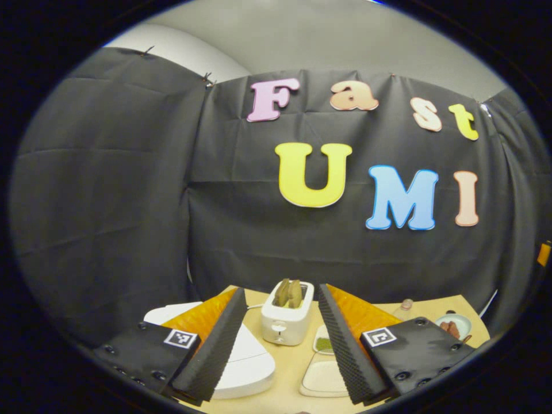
Looking through the camera, the spot at pixel column 340, row 303 is about 4.2 in away.
The spot at pixel column 418, row 129 is at a depth of 24.0 in.
From the lens, the spot at pixel column 429, row 152 is about 23.8 in away.
Between the spot at pixel column 181, row 275 and the spot at pixel column 340, row 134, the nearer to the camera turns out to be the spot at pixel column 340, row 134.
The estimated depth of the spot at pixel column 161, row 140 from the camera is 30.1 in.
